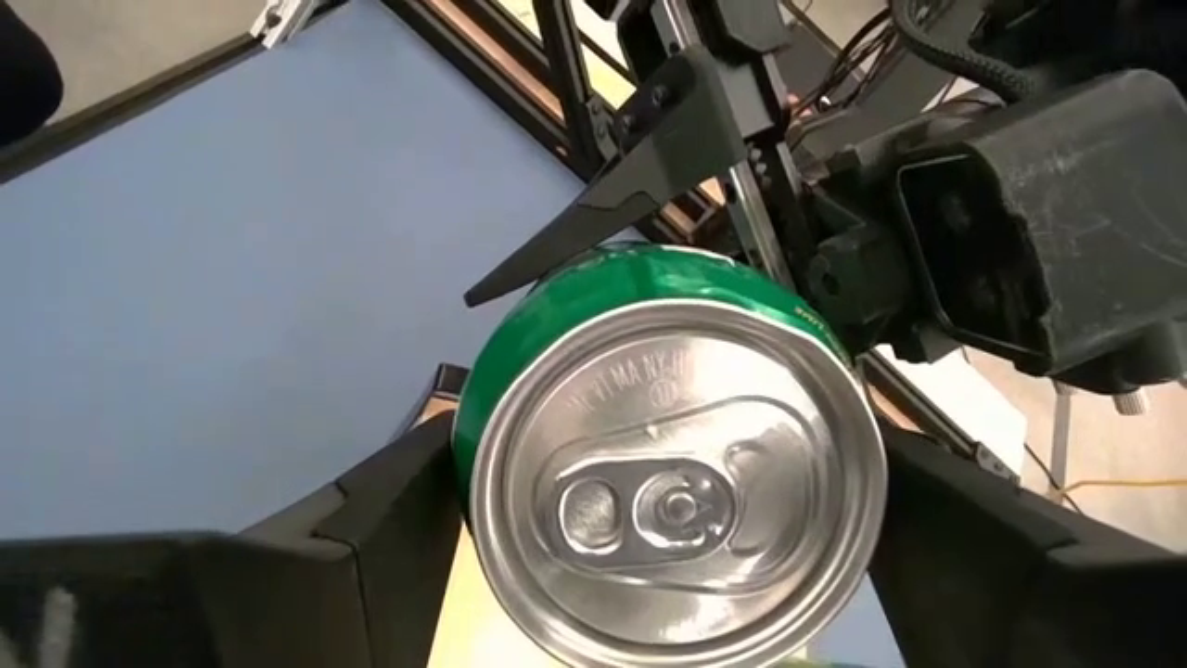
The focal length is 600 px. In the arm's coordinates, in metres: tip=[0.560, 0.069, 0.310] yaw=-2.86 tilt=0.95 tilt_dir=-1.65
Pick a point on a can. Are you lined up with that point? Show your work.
Can: pixel (670, 455)
Spot straight below the gripper: (657, 438)
Offset right in the picture ≈ -0.010 m, after correcting for the viewing angle (in raw pixels, the point is right of the landing spot)
Offset up in the picture ≈ -0.011 m
Picture right, in the arm's axes = (cos(yaw), sin(yaw)) = (cos(-2.86), sin(-2.86)) = (-0.961, -0.278)
Picture up, in the arm's axes = (-sin(yaw), cos(yaw)) = (0.278, -0.961)
Move = offset right * picture right + offset up * picture up = -0.010 * (-0.961, -0.278) + (-0.011) * (0.278, -0.961) = (0.007, 0.013) m
New position = tip + move = (0.560, 0.069) + (0.007, 0.013) = (0.567, 0.082) m
Length of the move = sqrt(0.007^2 + 0.013^2) = 0.015 m
Lined up (within 0.02 m)? 0.015 < 0.02, so yes
